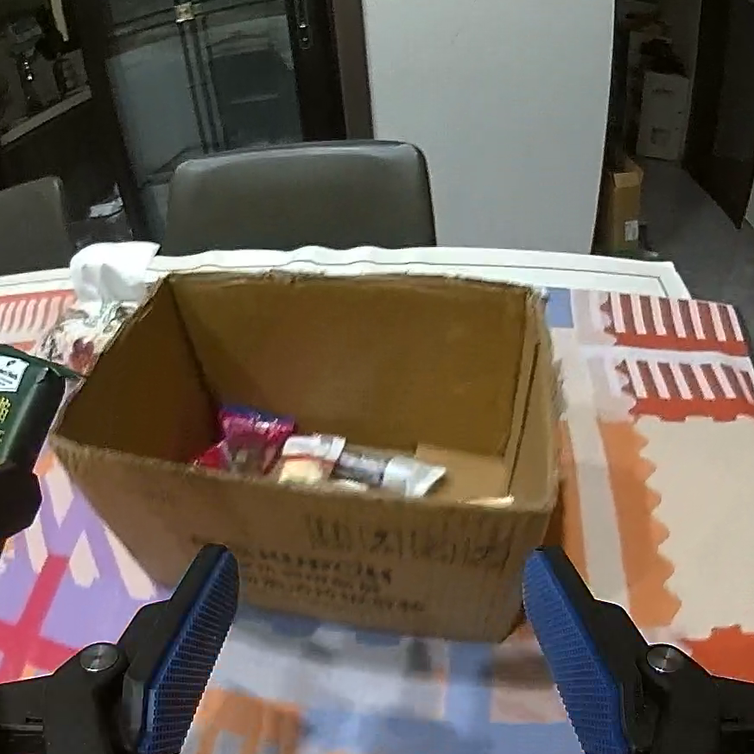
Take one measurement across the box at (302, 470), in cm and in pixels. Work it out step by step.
Actual span ~ 19.7 cm
Edges: (285, 612), (327, 275)
Apparent span = sqrt((327 - 285)**2 + (612 - 275)**2) = 340 px
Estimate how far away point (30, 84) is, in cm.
205.8
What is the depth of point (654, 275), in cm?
55.8
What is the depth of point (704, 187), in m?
2.578
